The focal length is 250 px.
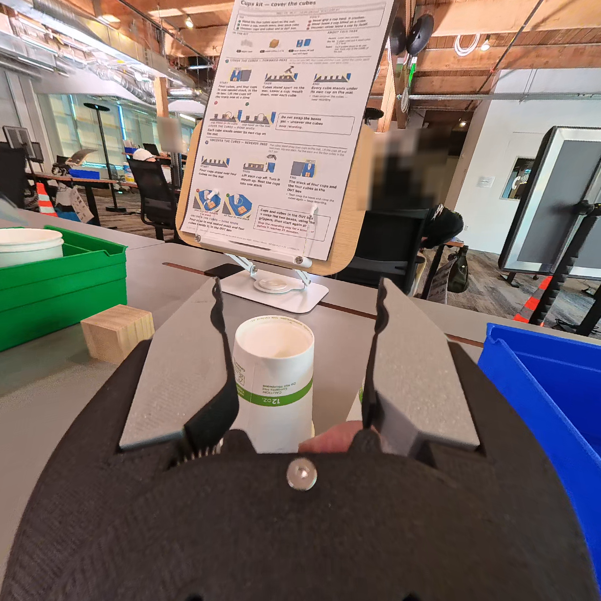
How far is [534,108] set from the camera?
4.808m

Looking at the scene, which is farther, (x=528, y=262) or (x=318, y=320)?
(x=528, y=262)

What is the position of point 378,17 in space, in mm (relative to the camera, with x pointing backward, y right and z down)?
(-387, 120, -435)

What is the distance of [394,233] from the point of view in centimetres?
143.1

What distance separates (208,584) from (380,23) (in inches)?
23.52

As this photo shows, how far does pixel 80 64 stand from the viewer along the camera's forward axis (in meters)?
4.915

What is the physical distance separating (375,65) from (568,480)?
519 mm

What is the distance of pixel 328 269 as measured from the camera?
39.7 centimetres

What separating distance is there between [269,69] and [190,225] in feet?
0.974

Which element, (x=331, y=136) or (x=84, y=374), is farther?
(x=331, y=136)

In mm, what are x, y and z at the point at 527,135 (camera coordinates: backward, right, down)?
(-4970, 4482, -3261)

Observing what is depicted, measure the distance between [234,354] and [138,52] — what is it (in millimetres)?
6620

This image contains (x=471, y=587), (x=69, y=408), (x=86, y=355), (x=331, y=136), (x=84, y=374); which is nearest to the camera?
(x=471, y=587)

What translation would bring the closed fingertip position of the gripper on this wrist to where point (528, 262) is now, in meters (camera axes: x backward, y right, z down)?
(-0.477, 0.569, -0.081)

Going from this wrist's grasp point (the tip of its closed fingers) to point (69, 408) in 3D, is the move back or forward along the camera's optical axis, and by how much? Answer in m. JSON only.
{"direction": "forward", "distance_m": 0.090}

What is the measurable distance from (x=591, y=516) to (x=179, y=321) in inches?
9.15

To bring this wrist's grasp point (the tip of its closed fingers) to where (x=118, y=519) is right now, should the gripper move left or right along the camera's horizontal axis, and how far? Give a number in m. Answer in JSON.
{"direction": "left", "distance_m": 0.031}

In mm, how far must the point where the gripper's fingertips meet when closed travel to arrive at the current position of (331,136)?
343

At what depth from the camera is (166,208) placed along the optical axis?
2.704 metres

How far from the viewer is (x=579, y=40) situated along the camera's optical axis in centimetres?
386.4

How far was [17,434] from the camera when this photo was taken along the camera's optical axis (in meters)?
0.215

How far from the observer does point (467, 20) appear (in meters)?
3.477

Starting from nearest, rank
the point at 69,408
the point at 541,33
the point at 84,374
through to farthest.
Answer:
the point at 69,408 → the point at 84,374 → the point at 541,33

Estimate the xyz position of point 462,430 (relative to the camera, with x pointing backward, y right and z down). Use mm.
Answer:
(-62, 40, 32)

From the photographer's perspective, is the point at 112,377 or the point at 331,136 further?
the point at 331,136

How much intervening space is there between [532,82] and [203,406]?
7.359 m

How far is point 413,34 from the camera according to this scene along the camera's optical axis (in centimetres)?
345.1
